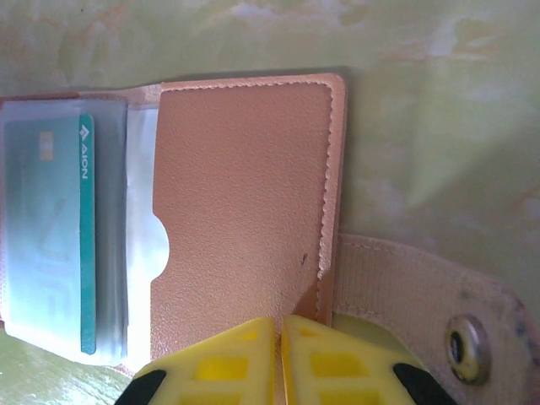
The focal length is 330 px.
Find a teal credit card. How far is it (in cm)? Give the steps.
Pixel: (49, 207)
Edge pixels: (47, 119), (49, 350)
Size in the image = √((49 − 47)² + (350 − 119)²) = 231 px
Physical size ≈ 9.0 cm
Distance = focal length × physical size / size in the image = 330 × 9.0 / 231 = 12.9 cm
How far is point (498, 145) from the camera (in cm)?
7.4
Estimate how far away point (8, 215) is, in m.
0.135
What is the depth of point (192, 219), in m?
0.103
